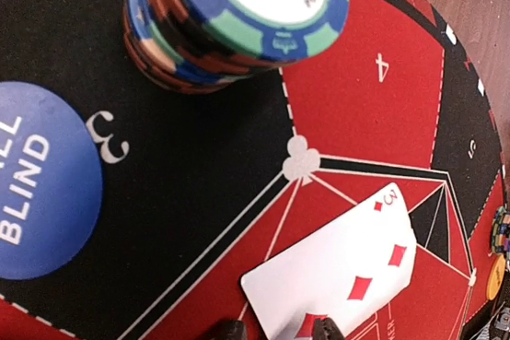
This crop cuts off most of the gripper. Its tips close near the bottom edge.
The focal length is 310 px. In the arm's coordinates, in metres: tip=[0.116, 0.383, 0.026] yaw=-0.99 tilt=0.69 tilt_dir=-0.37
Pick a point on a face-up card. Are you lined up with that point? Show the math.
Face-up card: pixel (344, 282)
Spot straight below the gripper: (267, 322)
Error right in the picture ≈ 0.034 m
Error up in the picture ≈ 0.006 m
Picture right, in the arm's axes = (cos(yaw), sin(yaw)) = (cos(-0.99), sin(-0.99)) = (0.549, -0.836)
Picture up, in the arm's axes = (-sin(yaw), cos(yaw)) = (0.836, 0.549)
Move = error right · picture right + error up · picture up = 0.034 · (0.549, -0.836) + 0.006 · (0.836, 0.549) = (0.024, -0.025) m
Target = tip + move = (0.116, 0.383) + (0.024, -0.025) = (0.140, 0.358) m
Length of the move = √(0.024² + (-0.025)²) = 0.035 m
Lined up (within 0.02 m)? 0.035 ≥ 0.02, so no
